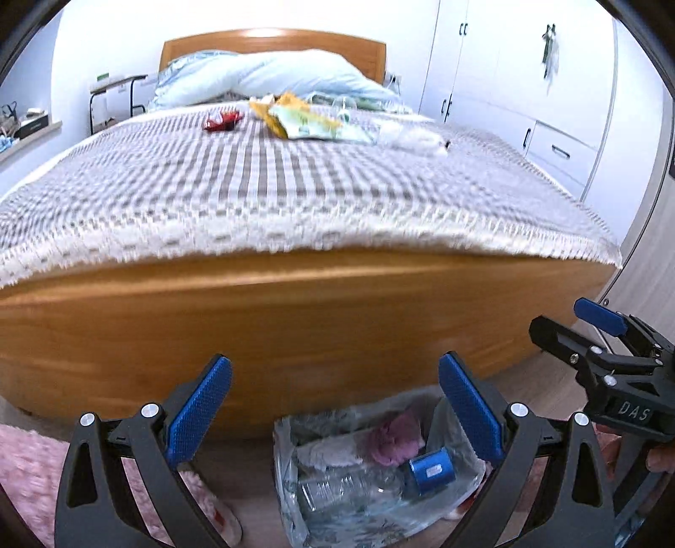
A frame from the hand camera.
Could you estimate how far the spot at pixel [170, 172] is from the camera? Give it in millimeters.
158
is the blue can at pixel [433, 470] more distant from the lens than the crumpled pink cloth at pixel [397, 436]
No
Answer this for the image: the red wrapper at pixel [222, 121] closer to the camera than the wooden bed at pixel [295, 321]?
No
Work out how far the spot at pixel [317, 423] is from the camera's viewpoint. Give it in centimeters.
30
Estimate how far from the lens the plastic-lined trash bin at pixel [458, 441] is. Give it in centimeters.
30
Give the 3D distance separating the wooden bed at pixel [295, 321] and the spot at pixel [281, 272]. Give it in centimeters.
4
